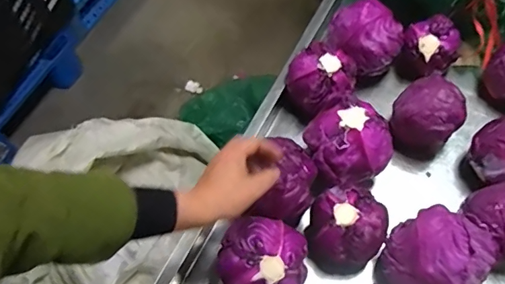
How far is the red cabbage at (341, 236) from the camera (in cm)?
67.6
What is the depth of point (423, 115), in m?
0.702
